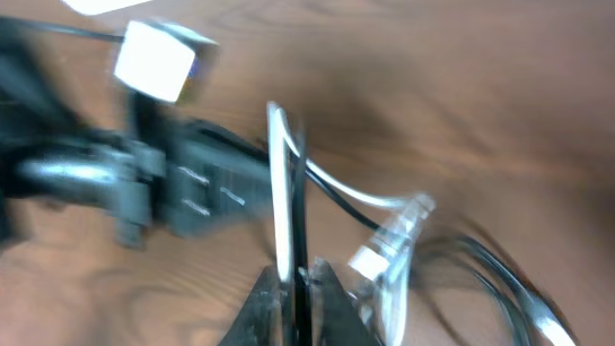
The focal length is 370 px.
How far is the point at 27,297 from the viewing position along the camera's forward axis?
554mm

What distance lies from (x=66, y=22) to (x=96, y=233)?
0.67 meters

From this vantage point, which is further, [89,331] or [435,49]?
[89,331]

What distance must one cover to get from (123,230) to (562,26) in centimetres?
41.7

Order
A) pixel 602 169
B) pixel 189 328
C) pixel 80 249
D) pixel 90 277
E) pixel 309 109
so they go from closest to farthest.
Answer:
pixel 602 169 < pixel 189 328 < pixel 309 109 < pixel 90 277 < pixel 80 249

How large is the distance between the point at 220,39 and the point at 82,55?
458mm

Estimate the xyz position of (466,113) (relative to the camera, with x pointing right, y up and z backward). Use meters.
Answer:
(0.154, 0.058, -0.363)

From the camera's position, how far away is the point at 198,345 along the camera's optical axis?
39.0cm

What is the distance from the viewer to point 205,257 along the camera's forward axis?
433 millimetres

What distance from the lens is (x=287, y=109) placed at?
47.1 centimetres

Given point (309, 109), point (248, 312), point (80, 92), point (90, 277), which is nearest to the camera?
point (248, 312)

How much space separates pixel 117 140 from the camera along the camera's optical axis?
0.774ft

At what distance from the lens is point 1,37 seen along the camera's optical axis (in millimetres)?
195

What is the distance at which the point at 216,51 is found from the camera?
1.948 feet

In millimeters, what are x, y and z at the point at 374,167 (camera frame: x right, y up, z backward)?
(68, 5, -383)

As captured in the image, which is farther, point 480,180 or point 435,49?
point 435,49

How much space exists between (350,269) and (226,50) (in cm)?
40.8

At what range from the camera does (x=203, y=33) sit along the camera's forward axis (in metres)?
0.63

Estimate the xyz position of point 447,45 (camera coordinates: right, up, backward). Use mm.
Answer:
(152, 139, -403)

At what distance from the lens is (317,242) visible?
37.6cm

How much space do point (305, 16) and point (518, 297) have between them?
1.430 feet

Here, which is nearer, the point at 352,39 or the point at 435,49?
the point at 435,49

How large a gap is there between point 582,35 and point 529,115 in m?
0.09
